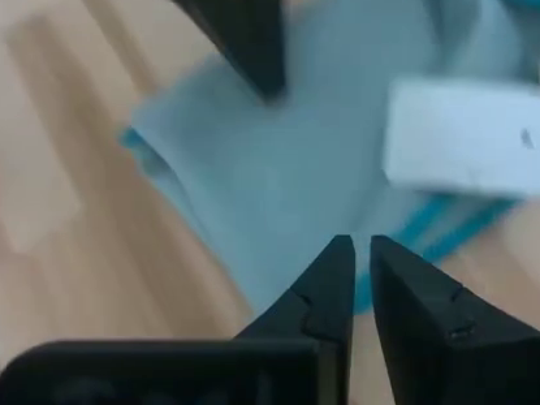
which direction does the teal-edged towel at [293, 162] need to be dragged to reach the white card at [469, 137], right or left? right
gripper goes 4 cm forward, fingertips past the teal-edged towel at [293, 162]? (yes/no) no
